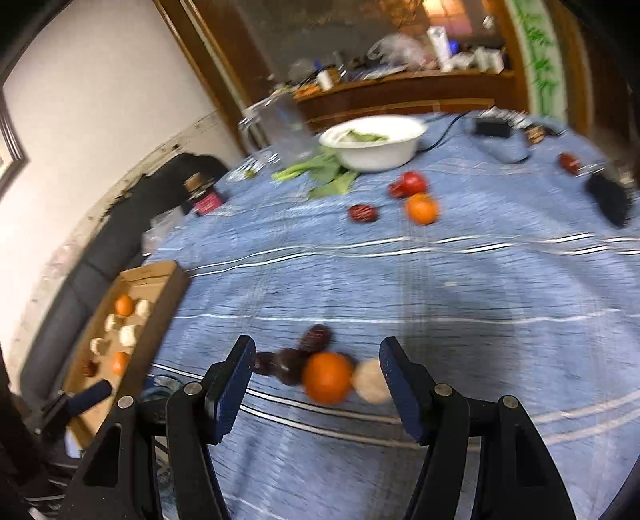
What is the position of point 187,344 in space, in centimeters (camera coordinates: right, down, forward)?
(-14.1, 7.5, 23.7)

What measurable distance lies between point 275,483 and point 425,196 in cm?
27.1

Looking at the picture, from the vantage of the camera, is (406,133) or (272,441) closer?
(272,441)

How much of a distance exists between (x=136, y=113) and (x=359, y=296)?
5.423ft

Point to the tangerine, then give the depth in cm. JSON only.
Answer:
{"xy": [327, 377], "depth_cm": 13.7}

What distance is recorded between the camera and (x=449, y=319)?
0.502ft

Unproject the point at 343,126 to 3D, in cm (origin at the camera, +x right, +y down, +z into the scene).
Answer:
(4.5, -24.5, 34.7)

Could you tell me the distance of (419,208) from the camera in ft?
0.69

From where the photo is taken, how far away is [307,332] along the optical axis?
0.18m

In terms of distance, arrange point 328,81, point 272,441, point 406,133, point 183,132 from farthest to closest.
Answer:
point 183,132 → point 328,81 → point 406,133 → point 272,441

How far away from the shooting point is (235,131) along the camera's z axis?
125.8 centimetres

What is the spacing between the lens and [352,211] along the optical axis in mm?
255

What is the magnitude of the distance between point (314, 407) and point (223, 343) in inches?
4.49

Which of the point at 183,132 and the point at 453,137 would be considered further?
the point at 183,132

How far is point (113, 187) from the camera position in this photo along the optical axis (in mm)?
956

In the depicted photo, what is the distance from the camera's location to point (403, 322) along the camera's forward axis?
0.17 m

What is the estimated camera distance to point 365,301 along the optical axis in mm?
191

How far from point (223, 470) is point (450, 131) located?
1.804ft
